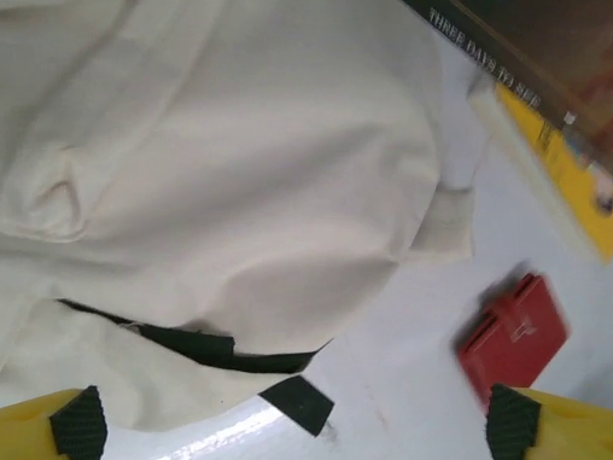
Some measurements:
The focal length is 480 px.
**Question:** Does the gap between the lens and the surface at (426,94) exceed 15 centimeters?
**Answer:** Yep

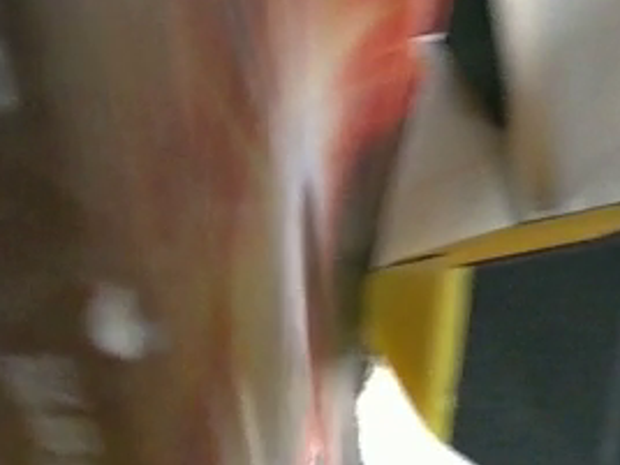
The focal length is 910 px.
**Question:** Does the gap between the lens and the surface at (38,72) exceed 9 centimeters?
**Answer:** Nope

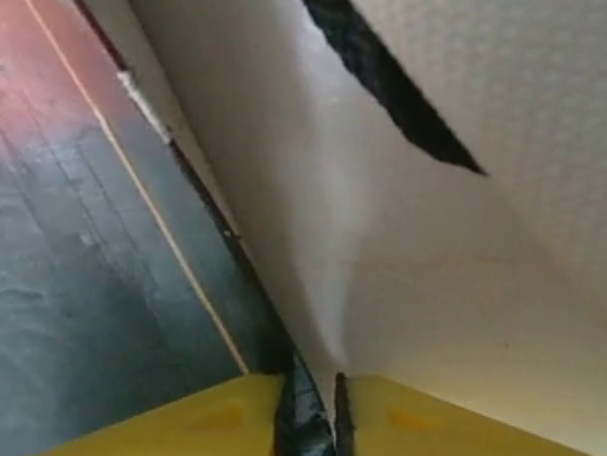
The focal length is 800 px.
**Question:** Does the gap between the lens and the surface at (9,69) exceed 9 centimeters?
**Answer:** Nope

